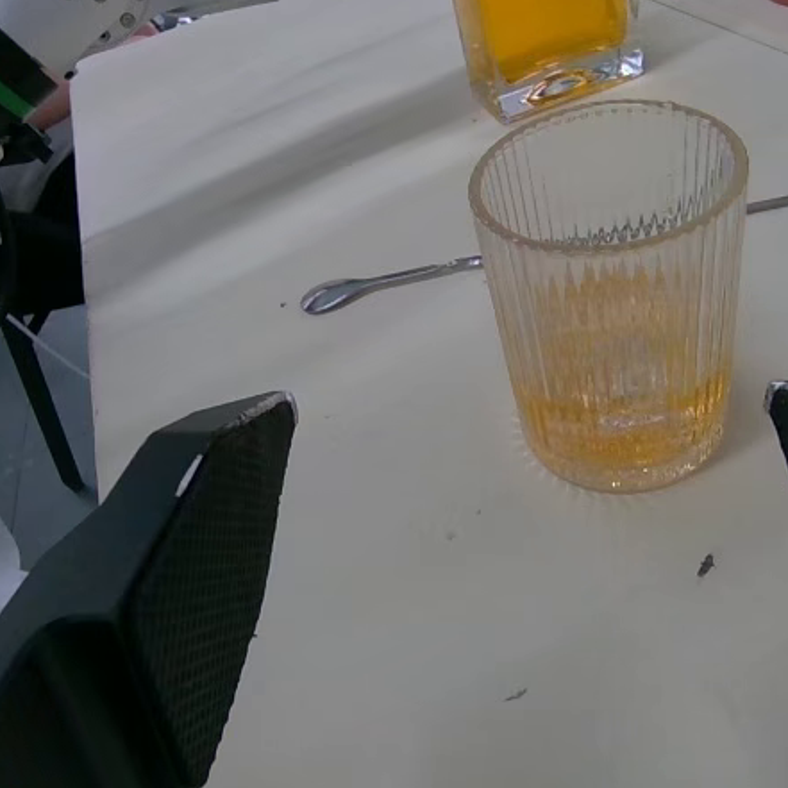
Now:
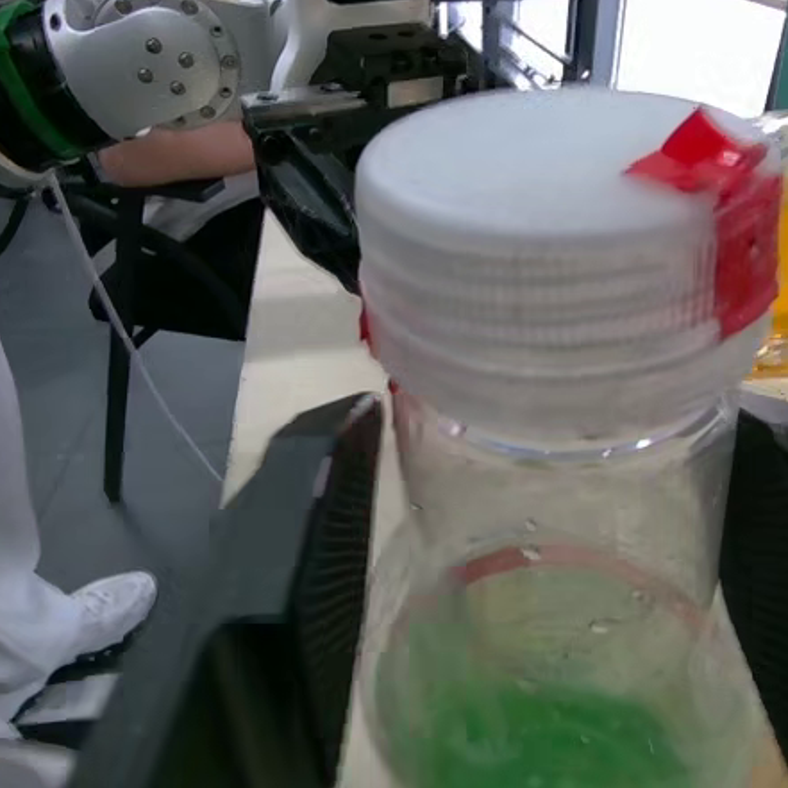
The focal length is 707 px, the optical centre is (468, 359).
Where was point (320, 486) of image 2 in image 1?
on the gripper
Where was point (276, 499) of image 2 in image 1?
on the gripper
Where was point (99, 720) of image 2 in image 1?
on the gripper
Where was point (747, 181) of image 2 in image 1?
moved
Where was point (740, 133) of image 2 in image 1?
out of view
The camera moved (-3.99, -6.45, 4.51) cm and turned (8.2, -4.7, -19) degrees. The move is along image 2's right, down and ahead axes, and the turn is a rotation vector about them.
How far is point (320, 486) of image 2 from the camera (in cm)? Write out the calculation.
Same point in image 1: it moves with the camera, so can't triangulate
Depth by eye ≈ 6.9 cm
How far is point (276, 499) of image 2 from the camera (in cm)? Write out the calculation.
Same point in image 1: it moves with the camera, so can't triangulate
Depth by eye ≈ 6.7 cm
